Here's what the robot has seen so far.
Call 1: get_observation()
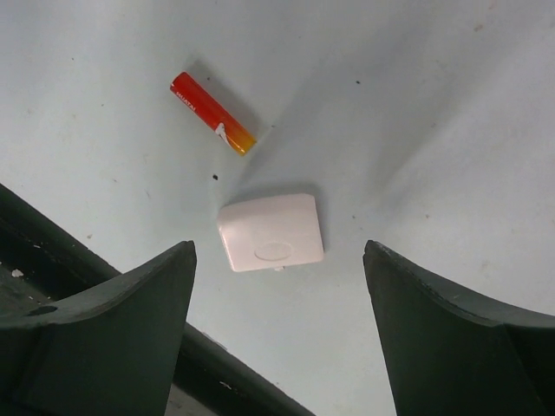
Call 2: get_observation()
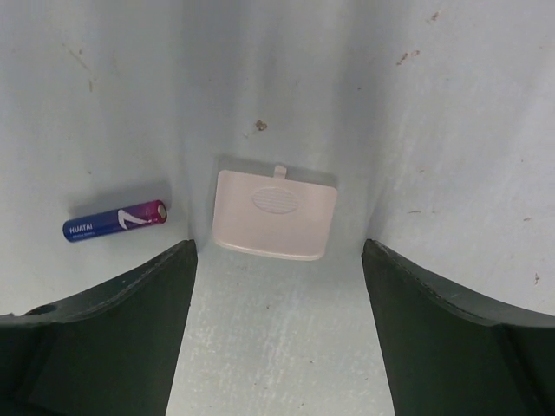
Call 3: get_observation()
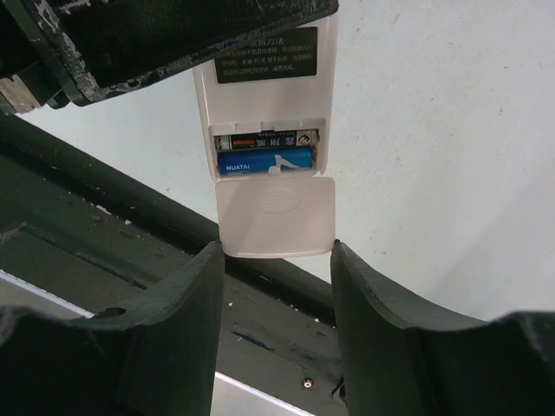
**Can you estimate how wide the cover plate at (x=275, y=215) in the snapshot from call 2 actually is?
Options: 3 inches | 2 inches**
2 inches

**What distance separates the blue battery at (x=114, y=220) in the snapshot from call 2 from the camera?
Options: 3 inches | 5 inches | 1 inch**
5 inches

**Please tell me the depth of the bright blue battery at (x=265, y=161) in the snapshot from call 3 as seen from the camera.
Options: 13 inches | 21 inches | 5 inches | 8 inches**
5 inches

